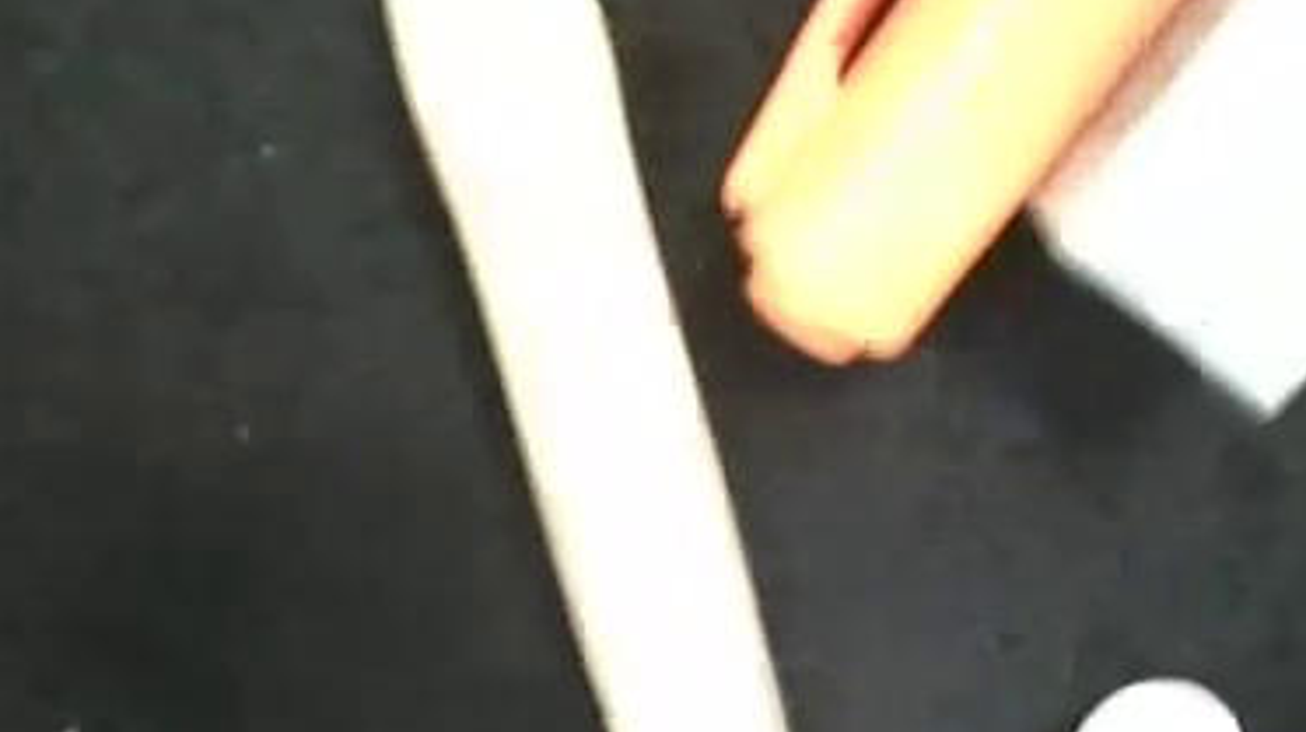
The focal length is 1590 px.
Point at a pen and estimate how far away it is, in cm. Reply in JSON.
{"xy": [491, 8], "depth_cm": 9.4}
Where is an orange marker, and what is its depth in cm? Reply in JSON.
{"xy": [919, 113], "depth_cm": 9.2}
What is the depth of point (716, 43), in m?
0.099
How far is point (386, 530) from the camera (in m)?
0.113
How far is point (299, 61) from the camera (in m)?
0.100
